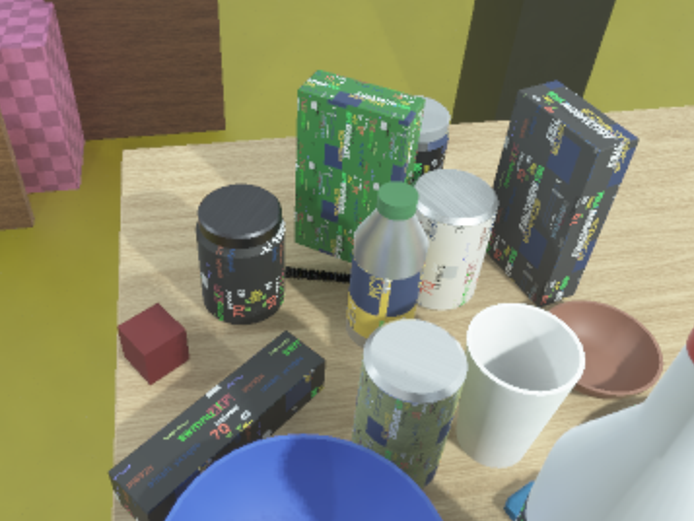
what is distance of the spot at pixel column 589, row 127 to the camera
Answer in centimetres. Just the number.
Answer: 54.6
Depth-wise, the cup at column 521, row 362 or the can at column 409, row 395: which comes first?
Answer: can
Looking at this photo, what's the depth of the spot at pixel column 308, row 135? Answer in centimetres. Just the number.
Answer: 59.2
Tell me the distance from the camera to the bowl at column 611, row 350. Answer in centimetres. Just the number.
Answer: 61.1
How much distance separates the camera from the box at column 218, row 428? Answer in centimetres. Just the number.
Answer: 49.0
